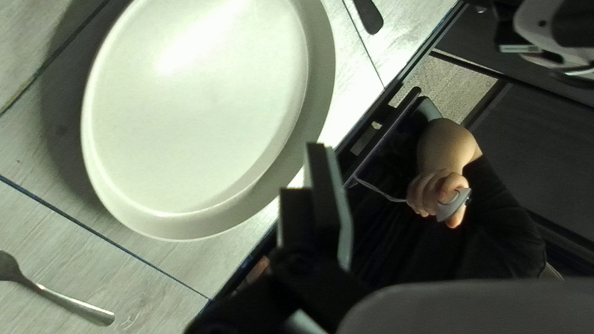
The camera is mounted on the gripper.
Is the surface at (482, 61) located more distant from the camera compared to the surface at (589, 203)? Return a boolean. False
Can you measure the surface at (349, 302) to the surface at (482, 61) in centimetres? 173.2 centimetres.
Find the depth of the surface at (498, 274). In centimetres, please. 99.3 centimetres.
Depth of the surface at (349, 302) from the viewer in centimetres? 9.4 centimetres.
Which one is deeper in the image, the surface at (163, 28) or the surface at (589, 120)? The surface at (589, 120).
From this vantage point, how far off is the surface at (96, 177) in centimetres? 38.9 centimetres.
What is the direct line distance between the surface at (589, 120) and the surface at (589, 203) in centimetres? 40.5 centimetres.
